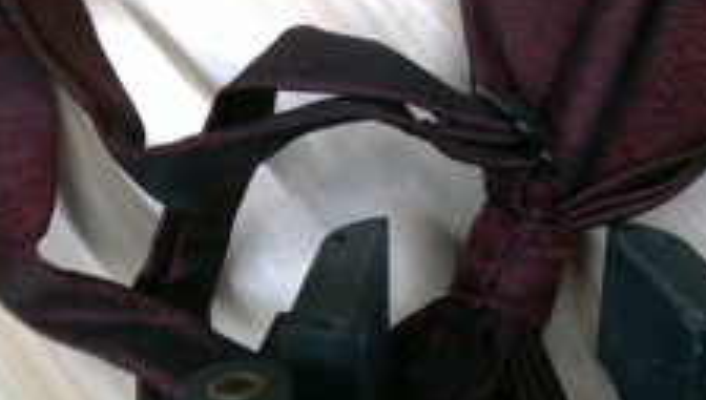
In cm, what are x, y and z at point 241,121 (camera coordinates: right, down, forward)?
(-1.5, -1.0, 9.4)

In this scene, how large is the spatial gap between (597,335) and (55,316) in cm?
8.5

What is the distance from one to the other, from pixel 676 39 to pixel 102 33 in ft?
0.32

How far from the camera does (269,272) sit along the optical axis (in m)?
0.13

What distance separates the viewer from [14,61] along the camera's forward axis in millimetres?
112

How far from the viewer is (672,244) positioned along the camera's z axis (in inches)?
3.34

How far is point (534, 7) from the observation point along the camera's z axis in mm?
89

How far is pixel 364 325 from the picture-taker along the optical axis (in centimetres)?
7.3

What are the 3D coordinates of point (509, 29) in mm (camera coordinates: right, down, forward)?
(20, -22, 88)

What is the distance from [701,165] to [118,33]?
10.2 centimetres

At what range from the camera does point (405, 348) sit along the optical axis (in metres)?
0.09

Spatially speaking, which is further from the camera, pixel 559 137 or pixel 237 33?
pixel 237 33

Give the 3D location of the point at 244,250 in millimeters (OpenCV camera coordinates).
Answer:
(-19, 9, 128)

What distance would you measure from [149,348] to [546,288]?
0.06 metres

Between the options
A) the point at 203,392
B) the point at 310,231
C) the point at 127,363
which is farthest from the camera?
the point at 310,231

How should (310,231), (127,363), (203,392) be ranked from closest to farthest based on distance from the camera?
1. (203,392)
2. (127,363)
3. (310,231)

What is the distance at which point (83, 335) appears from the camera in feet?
0.33

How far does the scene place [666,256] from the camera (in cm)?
8.1

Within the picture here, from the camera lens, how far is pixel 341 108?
0.277ft

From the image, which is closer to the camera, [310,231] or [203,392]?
[203,392]

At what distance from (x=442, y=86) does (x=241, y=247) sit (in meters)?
0.06

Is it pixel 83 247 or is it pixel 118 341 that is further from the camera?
pixel 83 247

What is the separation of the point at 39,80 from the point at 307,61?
51mm
